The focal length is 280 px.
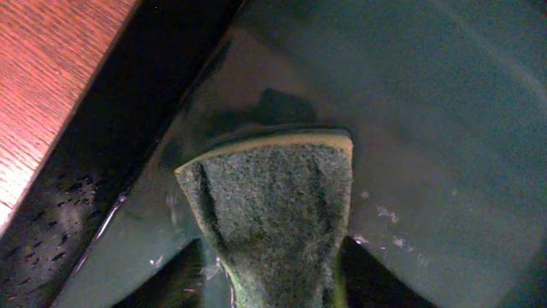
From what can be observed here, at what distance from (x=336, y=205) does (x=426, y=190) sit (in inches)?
1.72

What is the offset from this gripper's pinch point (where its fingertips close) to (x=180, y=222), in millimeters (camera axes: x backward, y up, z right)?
(-9, 8, -34)

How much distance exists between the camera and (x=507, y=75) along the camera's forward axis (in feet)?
0.325

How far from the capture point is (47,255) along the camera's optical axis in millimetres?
83

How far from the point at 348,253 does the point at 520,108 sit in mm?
86

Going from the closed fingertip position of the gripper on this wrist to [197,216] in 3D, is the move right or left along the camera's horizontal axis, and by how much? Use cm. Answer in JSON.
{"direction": "left", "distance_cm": 2.3}

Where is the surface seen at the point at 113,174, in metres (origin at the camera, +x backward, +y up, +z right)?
(-0.088, -0.006, -0.051)

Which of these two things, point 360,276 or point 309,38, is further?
point 309,38

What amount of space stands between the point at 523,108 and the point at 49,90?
176 millimetres

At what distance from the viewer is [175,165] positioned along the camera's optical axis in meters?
0.102

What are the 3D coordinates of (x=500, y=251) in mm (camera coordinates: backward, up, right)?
(-106, -37, 87)

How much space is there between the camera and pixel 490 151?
0.102 m

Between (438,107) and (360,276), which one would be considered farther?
(438,107)

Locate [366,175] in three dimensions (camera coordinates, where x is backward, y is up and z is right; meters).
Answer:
(-0.103, -0.008, 0.034)

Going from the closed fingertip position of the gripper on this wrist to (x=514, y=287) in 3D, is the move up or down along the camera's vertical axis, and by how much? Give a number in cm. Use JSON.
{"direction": "down", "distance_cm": 1.8}

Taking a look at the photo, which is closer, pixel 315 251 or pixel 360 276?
pixel 360 276

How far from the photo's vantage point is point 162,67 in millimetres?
77

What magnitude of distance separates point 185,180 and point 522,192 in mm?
122

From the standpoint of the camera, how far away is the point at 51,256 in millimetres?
85

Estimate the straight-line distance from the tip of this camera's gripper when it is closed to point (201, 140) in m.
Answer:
0.047

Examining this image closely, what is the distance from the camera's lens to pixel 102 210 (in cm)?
9.7

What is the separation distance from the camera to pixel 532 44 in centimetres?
9.8

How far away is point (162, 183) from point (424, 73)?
0.103 m

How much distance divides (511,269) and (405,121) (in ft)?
0.237

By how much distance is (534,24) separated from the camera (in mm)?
97
